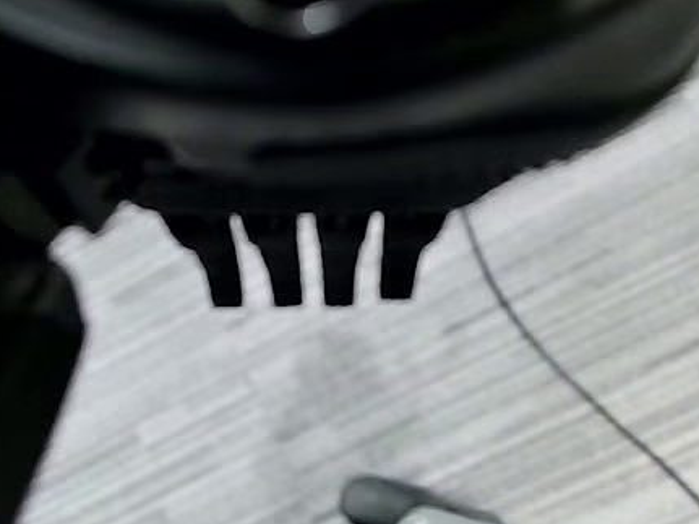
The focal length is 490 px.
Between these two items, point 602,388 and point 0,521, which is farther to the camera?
point 602,388

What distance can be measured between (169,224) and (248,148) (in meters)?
0.043

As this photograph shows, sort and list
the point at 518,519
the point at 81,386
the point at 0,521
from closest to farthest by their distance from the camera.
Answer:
the point at 0,521, the point at 518,519, the point at 81,386

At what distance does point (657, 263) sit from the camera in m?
0.594

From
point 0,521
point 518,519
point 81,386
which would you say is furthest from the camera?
point 81,386

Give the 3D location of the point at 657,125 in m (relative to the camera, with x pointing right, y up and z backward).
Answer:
(0.367, 0.159, -0.631)

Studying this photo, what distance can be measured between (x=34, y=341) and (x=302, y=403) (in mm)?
555

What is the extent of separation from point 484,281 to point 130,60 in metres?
0.596

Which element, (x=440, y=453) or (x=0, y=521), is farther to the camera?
(x=440, y=453)

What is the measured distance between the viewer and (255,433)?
1.990ft

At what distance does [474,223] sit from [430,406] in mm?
235

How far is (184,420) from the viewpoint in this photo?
2.064 ft

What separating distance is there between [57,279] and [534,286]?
0.592 meters

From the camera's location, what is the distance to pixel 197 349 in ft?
2.138

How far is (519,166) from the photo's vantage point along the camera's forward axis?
7.0 centimetres

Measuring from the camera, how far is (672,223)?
601 millimetres

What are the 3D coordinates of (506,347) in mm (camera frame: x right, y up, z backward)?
(189, -104, -591)

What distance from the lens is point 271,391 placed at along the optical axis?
2.028ft

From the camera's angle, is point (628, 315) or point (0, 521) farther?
point (628, 315)

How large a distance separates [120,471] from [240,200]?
0.693 metres

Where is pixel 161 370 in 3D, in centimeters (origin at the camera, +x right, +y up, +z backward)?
(-26.2, -15.1, -65.5)

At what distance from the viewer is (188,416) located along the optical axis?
2.067 feet

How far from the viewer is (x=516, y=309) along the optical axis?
601mm
